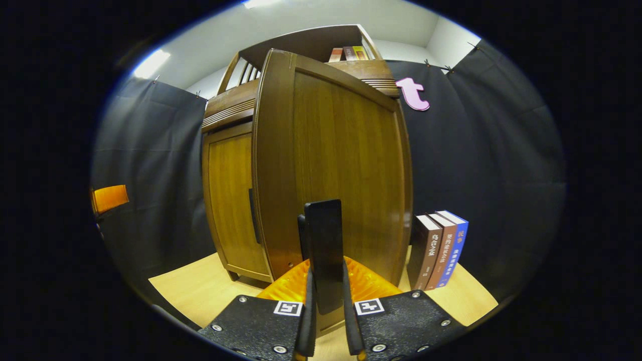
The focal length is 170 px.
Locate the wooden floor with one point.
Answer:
(200, 291)

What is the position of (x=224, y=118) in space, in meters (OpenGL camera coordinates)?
(-0.289, 0.222, -0.374)

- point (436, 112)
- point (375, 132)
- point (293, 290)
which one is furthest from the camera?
point (436, 112)

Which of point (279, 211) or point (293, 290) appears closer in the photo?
point (293, 290)

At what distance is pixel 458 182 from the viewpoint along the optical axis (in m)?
0.70

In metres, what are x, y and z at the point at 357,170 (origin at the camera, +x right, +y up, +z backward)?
(0.050, 0.023, -0.220)

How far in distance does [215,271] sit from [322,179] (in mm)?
770

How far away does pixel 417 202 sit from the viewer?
30.48 inches

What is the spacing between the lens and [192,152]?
933mm

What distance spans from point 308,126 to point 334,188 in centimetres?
8.8

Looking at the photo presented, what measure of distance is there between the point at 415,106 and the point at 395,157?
766 mm

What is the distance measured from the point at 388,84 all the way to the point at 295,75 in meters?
0.26

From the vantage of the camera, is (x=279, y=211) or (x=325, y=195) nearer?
(x=279, y=211)

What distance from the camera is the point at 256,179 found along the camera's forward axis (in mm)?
132

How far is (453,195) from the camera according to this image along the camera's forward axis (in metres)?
0.71

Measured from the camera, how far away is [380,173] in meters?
0.26

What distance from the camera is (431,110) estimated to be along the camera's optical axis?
71.5cm

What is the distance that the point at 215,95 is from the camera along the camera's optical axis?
43.5 centimetres
